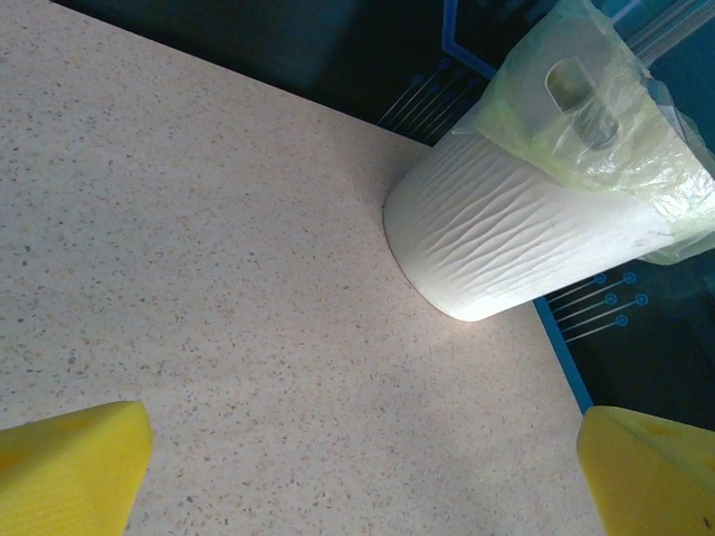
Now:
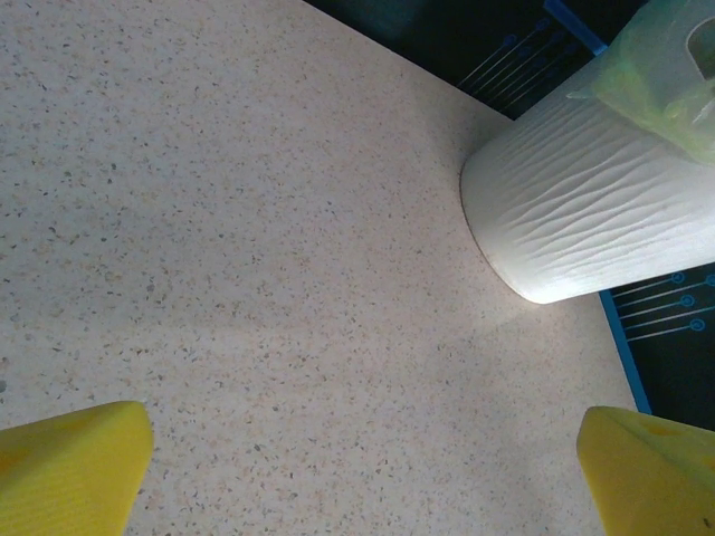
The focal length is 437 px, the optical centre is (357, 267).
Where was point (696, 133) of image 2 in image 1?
[562, 161]
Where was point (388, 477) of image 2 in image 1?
[326, 509]
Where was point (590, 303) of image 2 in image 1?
[523, 312]
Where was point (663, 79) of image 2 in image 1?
[531, 116]
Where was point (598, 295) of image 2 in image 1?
[531, 304]
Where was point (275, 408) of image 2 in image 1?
[206, 458]
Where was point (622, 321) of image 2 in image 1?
[559, 324]
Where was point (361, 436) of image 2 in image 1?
[296, 472]
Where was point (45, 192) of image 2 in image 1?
out of view
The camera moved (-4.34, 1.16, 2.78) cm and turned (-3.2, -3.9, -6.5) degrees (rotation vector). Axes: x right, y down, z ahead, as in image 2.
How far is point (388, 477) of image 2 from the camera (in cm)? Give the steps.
Match in image 1: (326, 509)
Lens distortion: small
Without the rotation = (326, 509) rotated by (3.2, 3.9, 6.5) degrees = (331, 474)
Disparity in x = 331 - 388 = -57 px
Pixels from centre = 331 - 357 = -26 px
Depth = (focal length × move right - pixels from centre × move ahead) / disparity = (437 × (-4.34) - (-26) × 2.78) / (-57) = (-1896.58 - (-72.28)) / (-57) = -1824.3 / (-57) = 32.0 cm
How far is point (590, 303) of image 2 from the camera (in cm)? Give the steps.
Match in image 1: (523, 312)
Lens distortion: small
Without the rotation = (523, 312) rotated by (3.2, 3.9, 6.5) degrees = (552, 309)
Disparity in x = 552 - 590 = -38 px
Pixels from centre = 552 - 357 = 195 px
Depth = (focal length × move right - pixels from centre × move ahead) / disparity = (437 × (-4.34) - 195 × 2.78) / (-38) = (-1896.58 - 542.1) / (-38) = -2438.68 / (-38) = 64.2 cm
